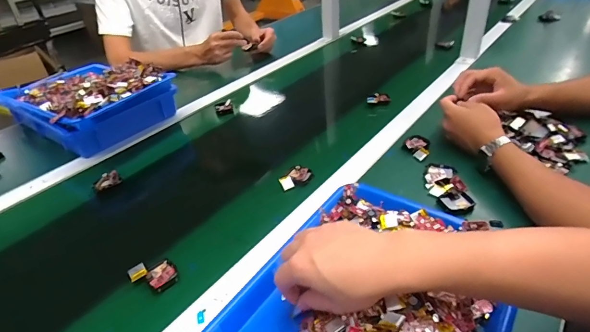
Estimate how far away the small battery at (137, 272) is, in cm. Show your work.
Edges: (129, 277), (146, 267)
True size ~ 2.4 cm
Apparent size = sqrt((146 - 129)**2 + (277 - 267)**2) = 20 px
Focal length ~ 380 px
Distance = focal length * true size / apparent size = 380 * 2.4 / 20 = 45.6 cm
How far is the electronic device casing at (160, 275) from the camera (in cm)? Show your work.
Edges: (149, 285), (176, 266)
True size ~ 4.1 cm
Apparent size = sqrt((176 - 149)**2 + (285 - 266)**2) = 33 px
Distance = focal length * true size / apparent size = 380 * 4.1 / 33 = 47.2 cm
